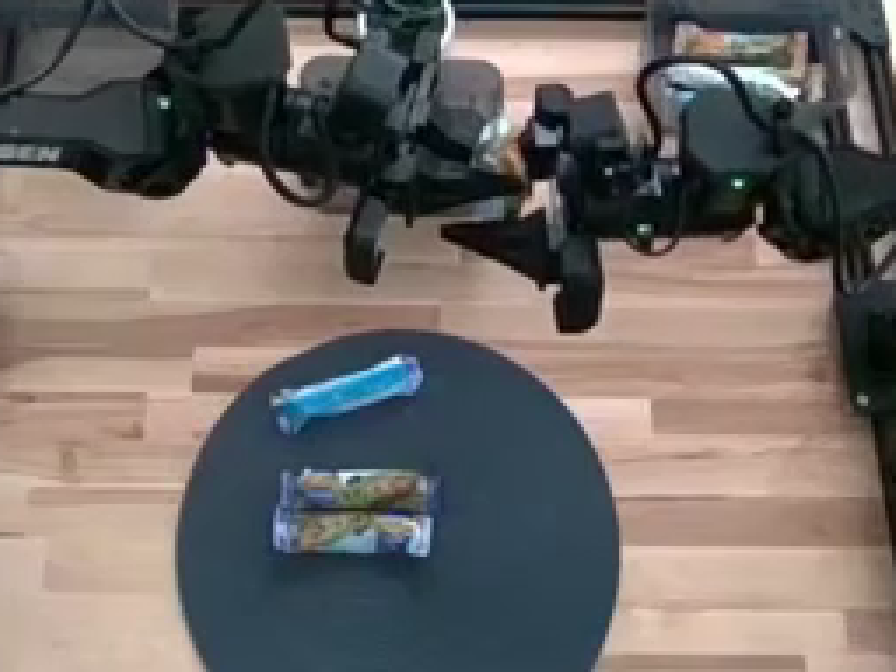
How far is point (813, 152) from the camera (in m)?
0.751
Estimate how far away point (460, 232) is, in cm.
74.9
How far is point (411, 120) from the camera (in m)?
0.749
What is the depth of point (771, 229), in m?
0.721
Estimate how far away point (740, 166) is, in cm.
66.7
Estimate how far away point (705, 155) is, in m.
0.679
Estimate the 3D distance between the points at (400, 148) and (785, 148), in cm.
24.2
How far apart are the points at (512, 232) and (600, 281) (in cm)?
7.1
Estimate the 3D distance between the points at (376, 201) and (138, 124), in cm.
16.9
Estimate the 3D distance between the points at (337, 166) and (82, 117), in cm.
16.8
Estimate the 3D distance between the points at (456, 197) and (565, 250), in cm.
8.2
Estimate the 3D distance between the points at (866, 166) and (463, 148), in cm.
26.6
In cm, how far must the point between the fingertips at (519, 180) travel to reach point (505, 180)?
1.3
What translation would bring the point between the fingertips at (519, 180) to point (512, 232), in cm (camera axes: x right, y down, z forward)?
-0.5, 3.4, 0.0
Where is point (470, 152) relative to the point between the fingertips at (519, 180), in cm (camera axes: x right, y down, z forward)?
-3.2, -1.8, 0.3
